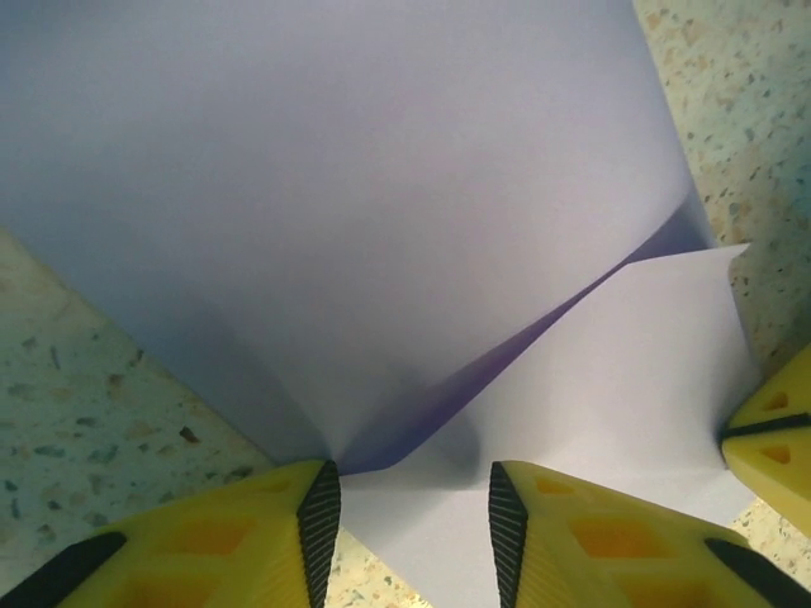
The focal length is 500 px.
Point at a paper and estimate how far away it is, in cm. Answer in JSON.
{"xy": [322, 202], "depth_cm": 8.1}
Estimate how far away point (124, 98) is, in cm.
6.9
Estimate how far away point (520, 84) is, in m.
0.087
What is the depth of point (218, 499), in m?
0.073
